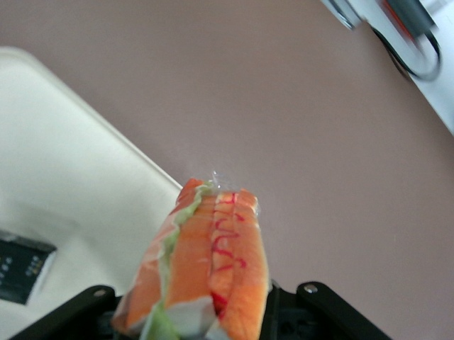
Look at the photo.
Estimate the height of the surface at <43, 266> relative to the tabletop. It's 2.7 cm up.
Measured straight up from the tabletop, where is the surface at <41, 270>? Its height is 2.7 cm.
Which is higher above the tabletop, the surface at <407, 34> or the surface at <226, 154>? The surface at <407, 34> is higher.
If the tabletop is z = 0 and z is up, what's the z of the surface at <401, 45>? It's 1.6 cm up.
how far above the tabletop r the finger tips The tips are 17.6 cm up.
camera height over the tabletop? It's 33.1 cm up.
